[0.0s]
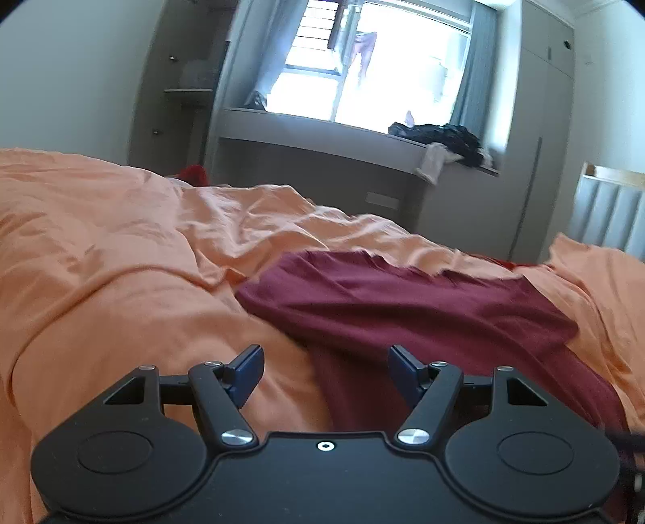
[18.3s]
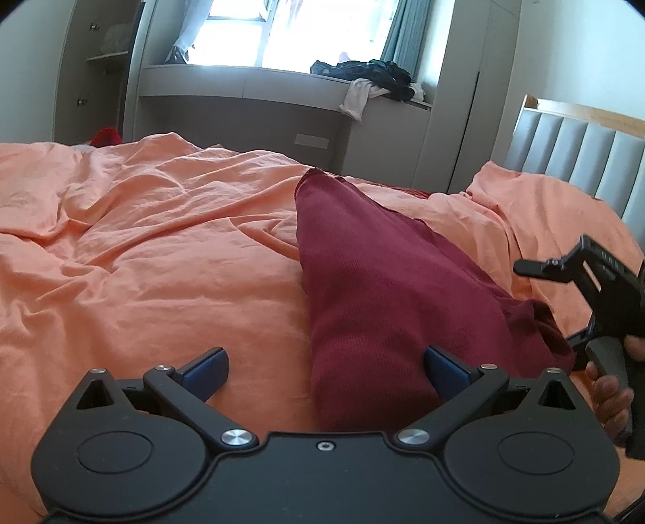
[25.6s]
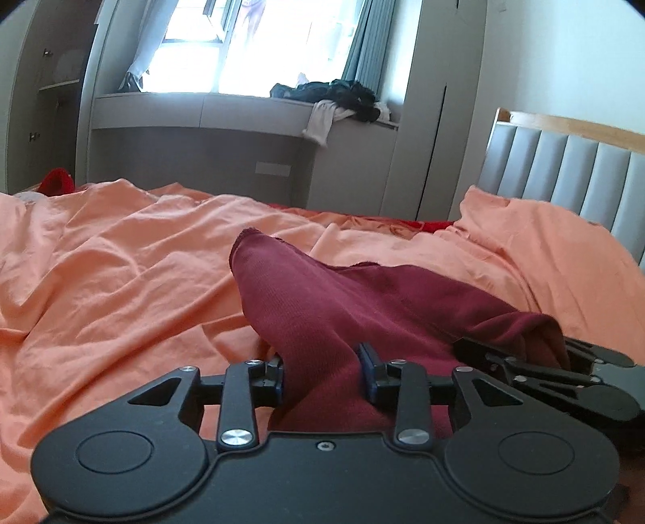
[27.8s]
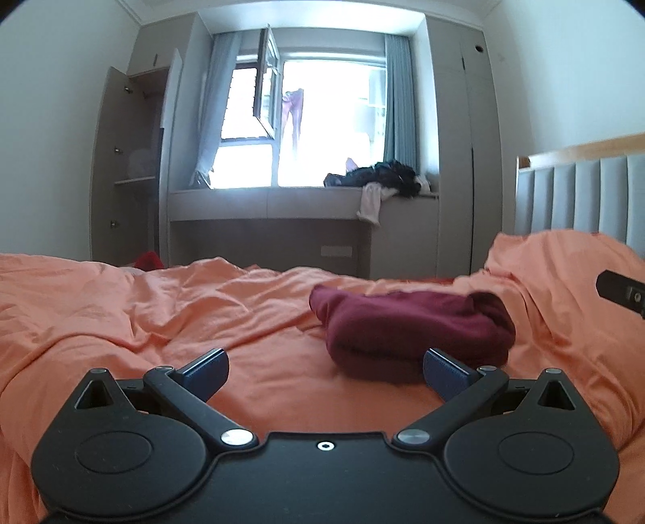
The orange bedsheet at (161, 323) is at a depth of 0.49 m.
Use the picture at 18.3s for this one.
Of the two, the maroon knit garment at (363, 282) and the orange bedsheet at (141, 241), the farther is the orange bedsheet.
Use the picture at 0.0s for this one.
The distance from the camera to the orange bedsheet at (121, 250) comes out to 0.25 m.
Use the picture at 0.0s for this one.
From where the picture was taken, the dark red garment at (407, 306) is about 0.25 m away.
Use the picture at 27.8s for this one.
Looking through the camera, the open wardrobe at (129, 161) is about 1.79 m away.
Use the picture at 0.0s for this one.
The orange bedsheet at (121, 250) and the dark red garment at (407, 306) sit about 0.28 m from each other.
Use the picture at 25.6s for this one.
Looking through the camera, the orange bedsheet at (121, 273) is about 0.30 m away.
